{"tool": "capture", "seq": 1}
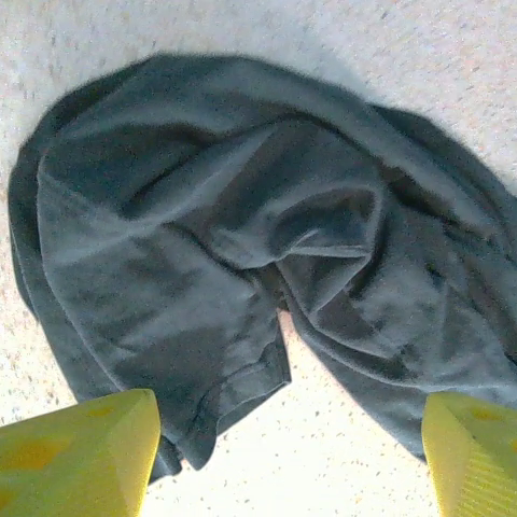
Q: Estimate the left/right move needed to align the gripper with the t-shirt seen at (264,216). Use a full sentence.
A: Lining my fingers up with the t-shirt seen at (264,216) takes a sideways move of 1.5 centimeters to the left.
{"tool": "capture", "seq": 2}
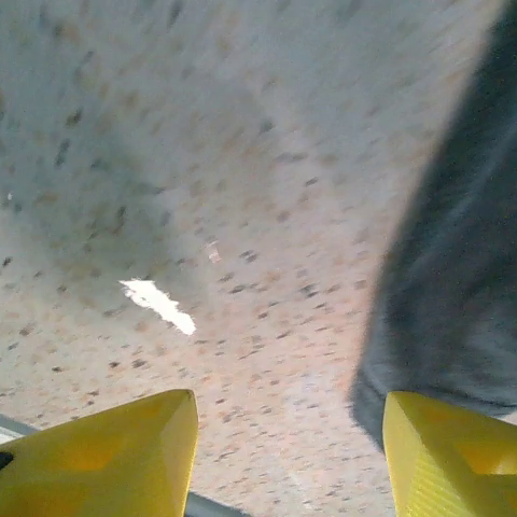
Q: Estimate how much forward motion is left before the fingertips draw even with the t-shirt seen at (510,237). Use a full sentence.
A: Counting only the direction the gripper points, the t-shirt seen at (510,237) is ahead of the jaw tips by 5.3 centimeters.
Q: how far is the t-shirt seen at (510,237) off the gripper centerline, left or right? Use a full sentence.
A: The side-to-side move that centers the gripper on the t-shirt seen at (510,237) is 6.9 centimeters to the right.
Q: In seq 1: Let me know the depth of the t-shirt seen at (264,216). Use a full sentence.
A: Relative to the camera, the t-shirt seen at (264,216) sits at a depth of 23.1 centimeters.
